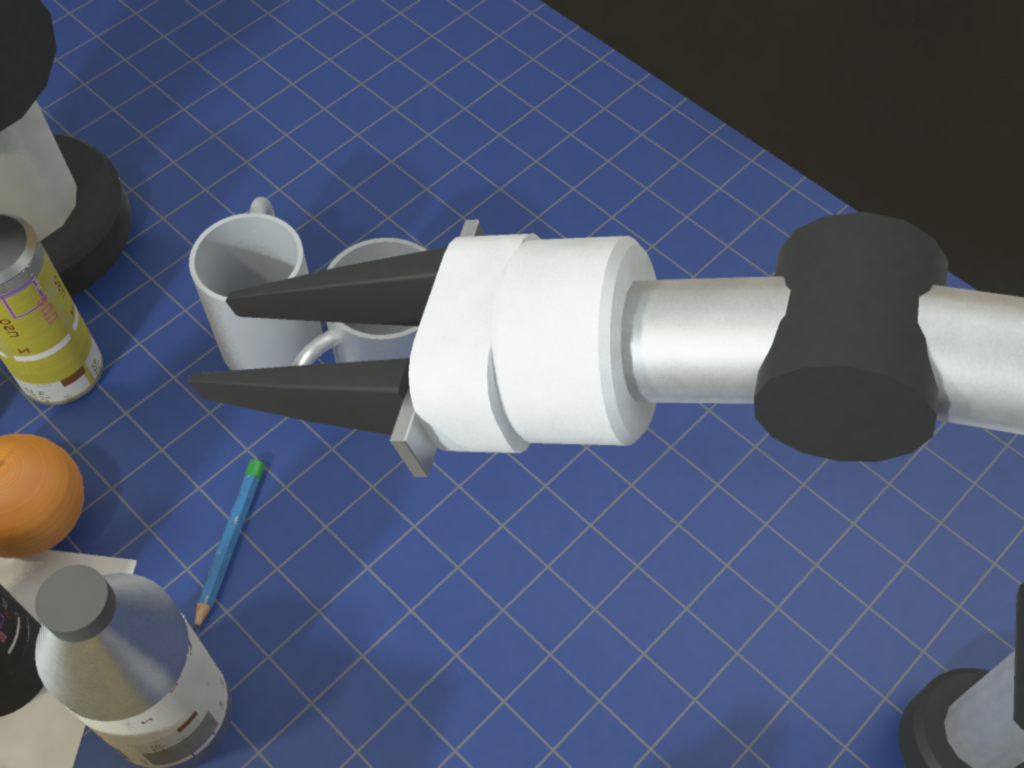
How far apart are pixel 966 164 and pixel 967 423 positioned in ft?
5.057

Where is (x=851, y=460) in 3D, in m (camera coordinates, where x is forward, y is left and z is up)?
(0.369, -0.109, -0.025)

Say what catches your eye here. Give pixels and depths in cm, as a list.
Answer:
- bottle (130, 667): 50.9 cm
- can (41, 322): 66.5 cm

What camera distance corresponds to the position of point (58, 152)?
2.469 feet

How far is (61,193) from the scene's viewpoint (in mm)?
757

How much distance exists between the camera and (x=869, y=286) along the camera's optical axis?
342 millimetres

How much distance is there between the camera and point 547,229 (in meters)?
0.815

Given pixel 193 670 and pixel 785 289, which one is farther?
pixel 193 670

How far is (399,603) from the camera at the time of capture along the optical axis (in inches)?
26.32

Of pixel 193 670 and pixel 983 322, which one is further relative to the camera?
pixel 193 670

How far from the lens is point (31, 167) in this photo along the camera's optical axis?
2.358 ft

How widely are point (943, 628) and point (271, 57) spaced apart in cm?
63.9

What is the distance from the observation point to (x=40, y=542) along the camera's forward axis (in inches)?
25.52

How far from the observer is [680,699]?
64.1cm

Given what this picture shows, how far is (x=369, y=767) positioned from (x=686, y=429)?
0.924ft

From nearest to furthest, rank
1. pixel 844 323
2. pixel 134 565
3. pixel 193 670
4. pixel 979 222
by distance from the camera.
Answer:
pixel 844 323 → pixel 193 670 → pixel 134 565 → pixel 979 222

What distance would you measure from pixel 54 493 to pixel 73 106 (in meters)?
0.364

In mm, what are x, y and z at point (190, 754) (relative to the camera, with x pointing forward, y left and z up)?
(603, 169, -195)
